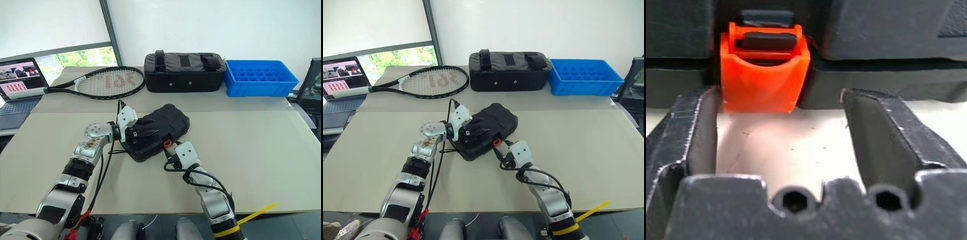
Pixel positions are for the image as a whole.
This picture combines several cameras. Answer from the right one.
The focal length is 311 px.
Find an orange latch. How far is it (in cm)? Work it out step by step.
Position in the image: (764, 76)
Edges: (720, 67), (809, 67)
Apparent size = 809 − 720 = 89 px
True size ≈ 2.6 cm
Depth = focal length × true size ÷ apparent size = 311 × 2.6 ÷ 89 = 9.1 cm
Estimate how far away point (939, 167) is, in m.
0.061
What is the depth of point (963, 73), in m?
0.113
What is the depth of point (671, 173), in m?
0.061
